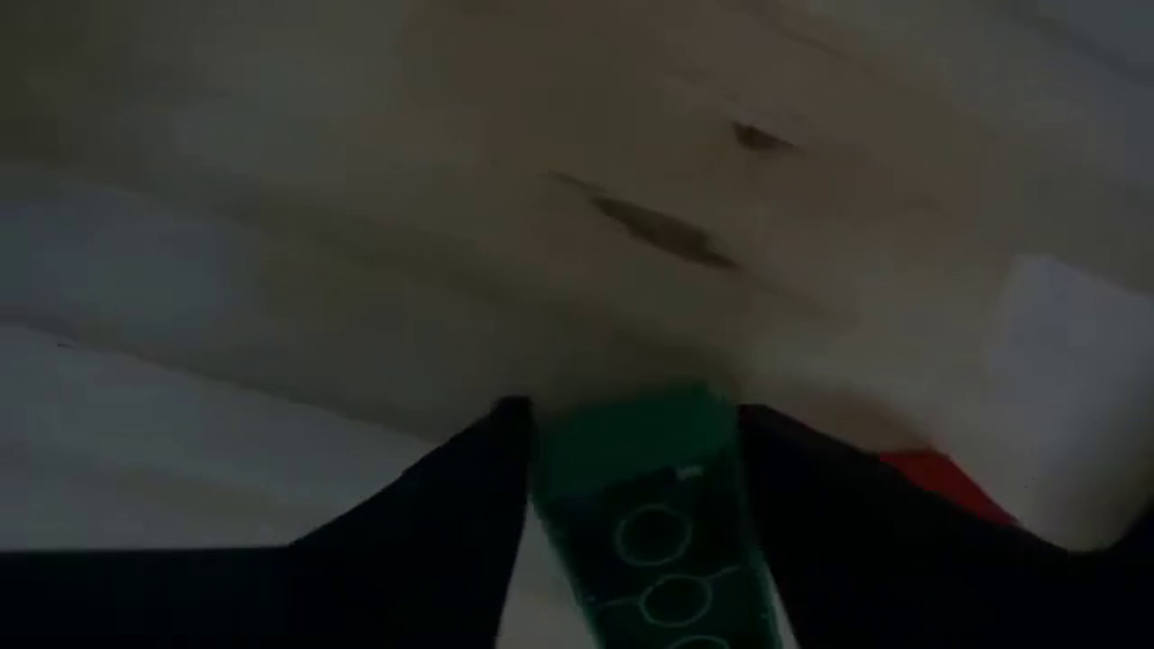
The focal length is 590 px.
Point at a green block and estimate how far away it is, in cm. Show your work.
Position in the image: (653, 514)
Edge pixels: (560, 553), (751, 512)
Size in the image = sqrt((751 - 560)^2 + (553 - 512)^2) = 195 px
Real size ≈ 3.1 cm
Distance = focal length * real size / size in the image = 590 * 3.1 / 195 = 9.4 cm
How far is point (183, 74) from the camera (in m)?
0.077
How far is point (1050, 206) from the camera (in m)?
0.100
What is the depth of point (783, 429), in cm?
9.2
